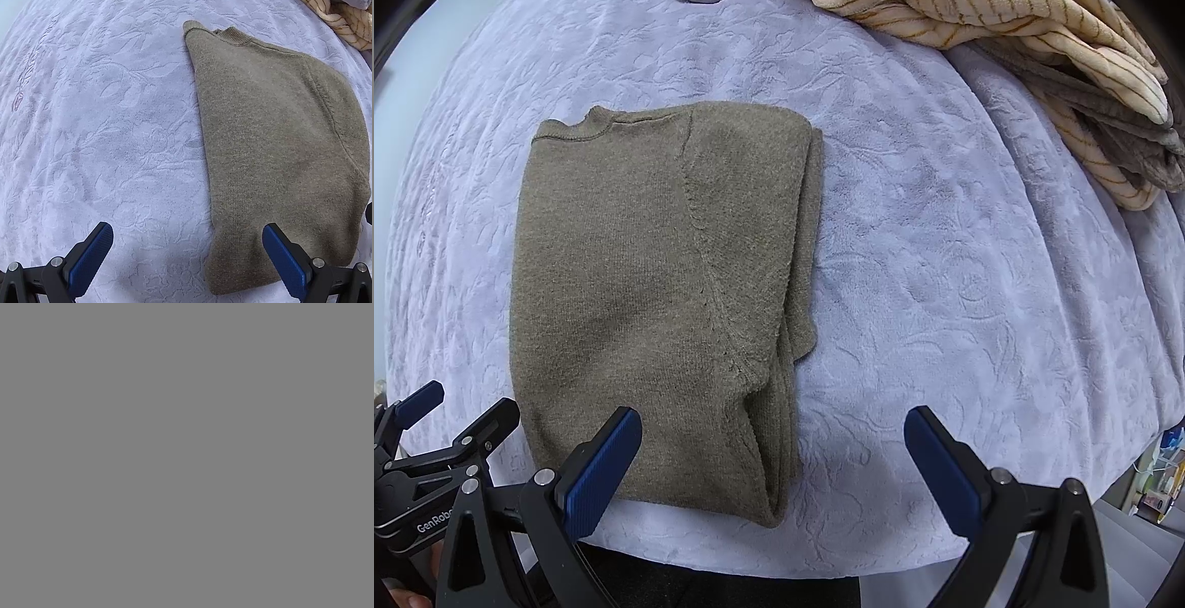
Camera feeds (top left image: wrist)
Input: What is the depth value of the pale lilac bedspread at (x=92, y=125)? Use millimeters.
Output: ~234 mm
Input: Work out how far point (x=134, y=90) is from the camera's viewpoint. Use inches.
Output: ~9.4 in
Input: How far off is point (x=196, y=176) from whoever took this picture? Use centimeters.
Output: ~22.5 cm
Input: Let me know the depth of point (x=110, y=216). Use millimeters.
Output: ~216 mm
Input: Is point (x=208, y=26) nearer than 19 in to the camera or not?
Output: yes
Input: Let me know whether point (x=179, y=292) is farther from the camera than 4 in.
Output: yes
